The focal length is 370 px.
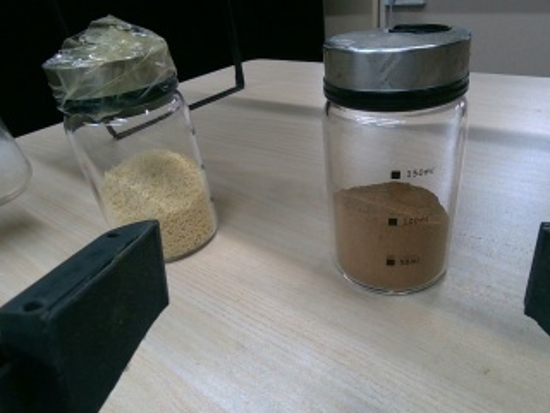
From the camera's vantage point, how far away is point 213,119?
417 millimetres

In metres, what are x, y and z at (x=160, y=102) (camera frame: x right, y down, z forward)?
(-0.053, -0.049, 0.180)

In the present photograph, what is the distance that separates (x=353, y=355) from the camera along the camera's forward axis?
5.86 inches

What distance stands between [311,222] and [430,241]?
8.7 cm

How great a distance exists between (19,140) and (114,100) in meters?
0.329

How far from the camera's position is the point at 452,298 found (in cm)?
16.4

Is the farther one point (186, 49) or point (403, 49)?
point (186, 49)

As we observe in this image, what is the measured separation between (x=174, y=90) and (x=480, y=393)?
18.5 cm

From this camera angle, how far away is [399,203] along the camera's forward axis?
0.470 ft

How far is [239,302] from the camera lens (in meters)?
0.183

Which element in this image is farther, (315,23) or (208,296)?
(315,23)

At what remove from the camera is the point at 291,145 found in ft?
1.090

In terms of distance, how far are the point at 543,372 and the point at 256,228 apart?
0.522 feet

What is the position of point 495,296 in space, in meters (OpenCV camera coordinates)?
(0.101, 0.041, 0.161)

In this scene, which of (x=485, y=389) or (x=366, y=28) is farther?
(x=366, y=28)

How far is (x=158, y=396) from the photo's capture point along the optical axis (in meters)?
0.147

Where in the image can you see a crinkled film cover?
(107, 59)

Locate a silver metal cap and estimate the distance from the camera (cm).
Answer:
(396,52), 11.6 cm

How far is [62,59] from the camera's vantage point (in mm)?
168
